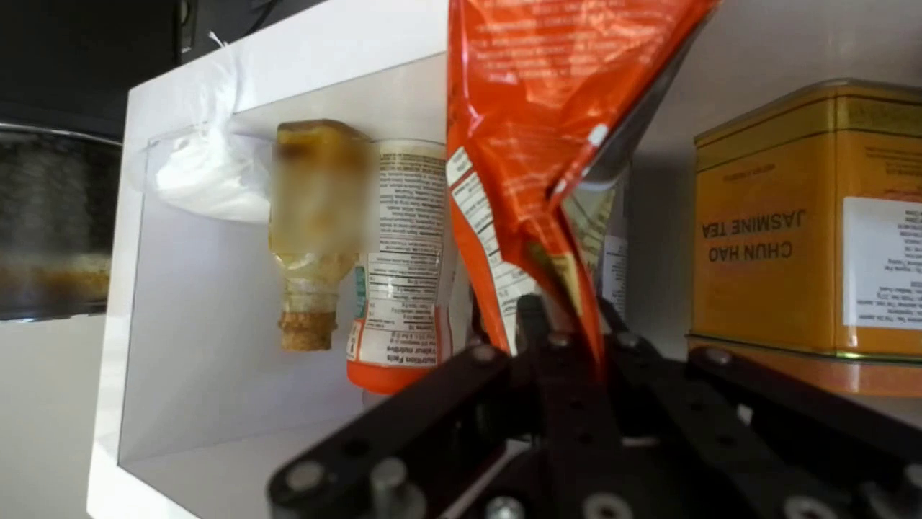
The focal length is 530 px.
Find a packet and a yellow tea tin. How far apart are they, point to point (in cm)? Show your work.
Packet: pixel (533, 130), depth ~ 13.0 cm
Yellow tea tin: pixel (763, 274), depth ~ 21.0 cm
Difference in the image plane ~ 10.9 cm
Depth difference = 21.0 - 13.0 = 8.0 cm
Distance = sqrt(difference in the image plane**2 + depth difference**2) = sqrt(10.9**2 + 8.0**2) = 13.5 cm
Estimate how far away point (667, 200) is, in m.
0.309
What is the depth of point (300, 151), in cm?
27.5
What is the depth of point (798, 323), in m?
0.192
